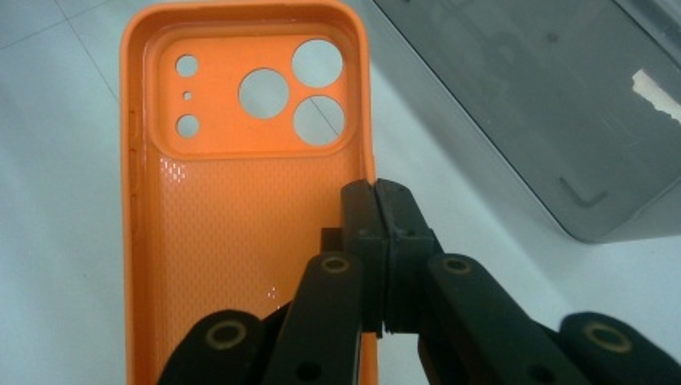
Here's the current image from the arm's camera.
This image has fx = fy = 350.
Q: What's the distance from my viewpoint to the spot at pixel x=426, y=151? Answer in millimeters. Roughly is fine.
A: 203 mm
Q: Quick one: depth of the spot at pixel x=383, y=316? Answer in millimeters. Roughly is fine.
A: 75 mm
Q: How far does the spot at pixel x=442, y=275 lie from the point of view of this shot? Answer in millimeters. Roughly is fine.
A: 66 mm
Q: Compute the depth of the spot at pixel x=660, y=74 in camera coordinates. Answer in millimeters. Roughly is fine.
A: 224 mm
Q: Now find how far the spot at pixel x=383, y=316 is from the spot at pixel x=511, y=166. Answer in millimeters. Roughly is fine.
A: 162 mm
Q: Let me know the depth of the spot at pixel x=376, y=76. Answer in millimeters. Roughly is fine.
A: 214 mm
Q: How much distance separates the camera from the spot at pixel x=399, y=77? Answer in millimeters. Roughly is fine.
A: 215 mm
